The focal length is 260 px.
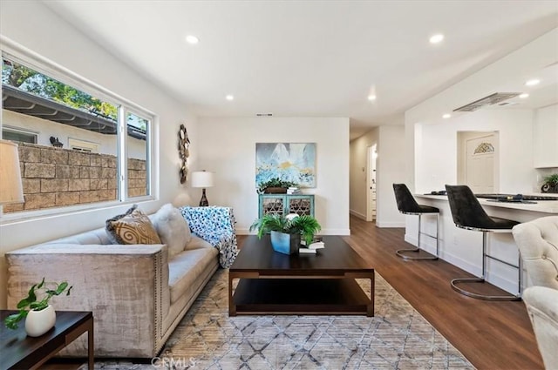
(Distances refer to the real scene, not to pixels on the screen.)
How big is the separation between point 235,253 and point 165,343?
171 cm

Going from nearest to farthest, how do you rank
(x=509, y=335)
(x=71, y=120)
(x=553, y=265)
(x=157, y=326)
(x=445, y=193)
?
1. (x=553, y=265)
2. (x=157, y=326)
3. (x=509, y=335)
4. (x=71, y=120)
5. (x=445, y=193)

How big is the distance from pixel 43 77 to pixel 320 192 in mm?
4479

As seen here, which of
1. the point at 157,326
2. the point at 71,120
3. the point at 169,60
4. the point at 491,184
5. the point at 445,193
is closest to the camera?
the point at 157,326

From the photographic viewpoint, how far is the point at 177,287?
74.3 inches

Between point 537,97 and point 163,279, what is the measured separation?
5698mm

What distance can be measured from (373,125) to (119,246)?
19.7 ft

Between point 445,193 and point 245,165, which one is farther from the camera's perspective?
point 245,165

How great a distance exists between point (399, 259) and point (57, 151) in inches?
164

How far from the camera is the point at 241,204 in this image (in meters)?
5.48

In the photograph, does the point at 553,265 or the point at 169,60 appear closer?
the point at 553,265

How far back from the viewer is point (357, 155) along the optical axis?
320 inches

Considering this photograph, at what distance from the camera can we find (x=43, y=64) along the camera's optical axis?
202 centimetres

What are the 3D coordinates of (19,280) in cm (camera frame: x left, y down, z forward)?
(153, 57, 154)

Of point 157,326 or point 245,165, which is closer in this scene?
point 157,326

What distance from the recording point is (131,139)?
3.23 m

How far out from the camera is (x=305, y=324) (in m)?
2.07

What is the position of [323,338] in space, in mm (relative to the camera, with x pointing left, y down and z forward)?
(-324, 1108, 1893)

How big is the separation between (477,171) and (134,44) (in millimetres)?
6400

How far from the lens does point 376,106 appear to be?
183 inches

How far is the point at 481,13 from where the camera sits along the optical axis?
6.70ft

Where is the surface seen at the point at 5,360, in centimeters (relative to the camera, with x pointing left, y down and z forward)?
(97, 63, 93)

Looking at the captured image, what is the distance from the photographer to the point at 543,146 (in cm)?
464
